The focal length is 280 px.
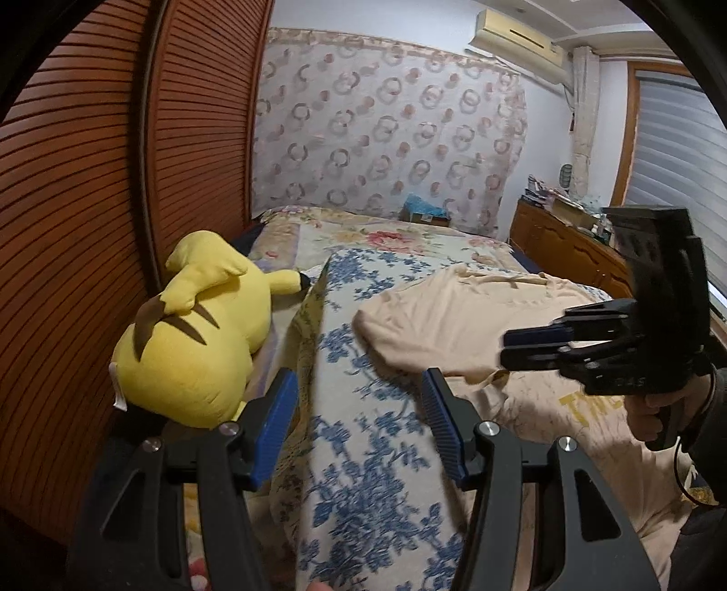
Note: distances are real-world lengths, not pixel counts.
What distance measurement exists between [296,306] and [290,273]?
87 mm

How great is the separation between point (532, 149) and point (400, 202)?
4.345 ft

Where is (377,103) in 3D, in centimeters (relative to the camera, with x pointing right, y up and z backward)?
(12.4, 143.9, -165.4)

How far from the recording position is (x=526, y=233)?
2009 millimetres

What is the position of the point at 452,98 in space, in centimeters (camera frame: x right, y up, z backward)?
(69.7, 153.8, -162.1)

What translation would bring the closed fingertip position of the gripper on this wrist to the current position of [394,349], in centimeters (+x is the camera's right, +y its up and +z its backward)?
(3.1, -0.8, -11.9)

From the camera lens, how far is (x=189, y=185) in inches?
24.39

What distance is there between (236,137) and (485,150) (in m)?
1.841

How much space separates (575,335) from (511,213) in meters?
2.446

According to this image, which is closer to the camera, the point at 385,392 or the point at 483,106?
the point at 385,392

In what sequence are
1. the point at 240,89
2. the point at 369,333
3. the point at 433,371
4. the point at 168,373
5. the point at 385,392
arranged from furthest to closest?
the point at 240,89, the point at 168,373, the point at 369,333, the point at 385,392, the point at 433,371

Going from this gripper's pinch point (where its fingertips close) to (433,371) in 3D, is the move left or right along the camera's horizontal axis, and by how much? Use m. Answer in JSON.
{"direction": "right", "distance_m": 0.031}

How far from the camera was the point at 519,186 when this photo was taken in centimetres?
201.9

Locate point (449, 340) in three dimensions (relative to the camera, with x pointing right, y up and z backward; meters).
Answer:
(0.089, -0.038, -0.267)

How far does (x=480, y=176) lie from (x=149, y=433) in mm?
2417

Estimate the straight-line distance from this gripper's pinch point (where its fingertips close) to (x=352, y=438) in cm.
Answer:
7.5

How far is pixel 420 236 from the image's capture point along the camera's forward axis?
1370mm

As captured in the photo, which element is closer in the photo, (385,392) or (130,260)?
(385,392)

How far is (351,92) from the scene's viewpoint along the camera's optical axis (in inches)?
62.95

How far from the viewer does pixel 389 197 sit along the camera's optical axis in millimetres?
2064

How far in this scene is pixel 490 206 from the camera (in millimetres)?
2066

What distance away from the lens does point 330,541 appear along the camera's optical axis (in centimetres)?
11.3

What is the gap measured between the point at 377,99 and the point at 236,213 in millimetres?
1403

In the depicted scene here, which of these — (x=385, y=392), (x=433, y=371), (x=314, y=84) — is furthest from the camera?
(x=314, y=84)

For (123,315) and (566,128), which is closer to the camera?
(123,315)

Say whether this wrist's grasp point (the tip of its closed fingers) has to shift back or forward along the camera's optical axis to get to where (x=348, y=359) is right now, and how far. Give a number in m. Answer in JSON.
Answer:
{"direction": "forward", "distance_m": 0.109}

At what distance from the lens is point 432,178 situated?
199.0cm
